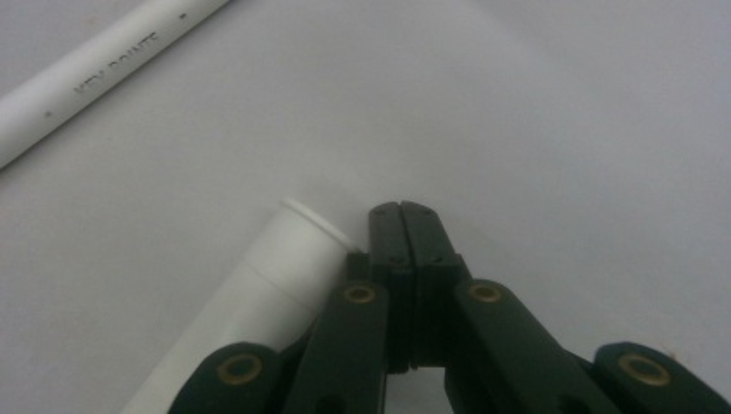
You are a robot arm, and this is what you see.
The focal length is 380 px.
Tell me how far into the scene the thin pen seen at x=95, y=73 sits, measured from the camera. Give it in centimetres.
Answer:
roughly 11.1 centimetres
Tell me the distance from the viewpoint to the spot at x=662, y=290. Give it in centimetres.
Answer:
roughly 12.0 centimetres
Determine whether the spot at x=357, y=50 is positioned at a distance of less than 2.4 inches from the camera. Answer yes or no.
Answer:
no
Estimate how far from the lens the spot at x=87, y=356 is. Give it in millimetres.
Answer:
roughly 101 millimetres
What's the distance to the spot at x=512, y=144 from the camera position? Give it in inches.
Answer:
roughly 5.0 inches
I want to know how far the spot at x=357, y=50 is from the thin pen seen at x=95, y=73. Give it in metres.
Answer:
roughly 0.082 metres
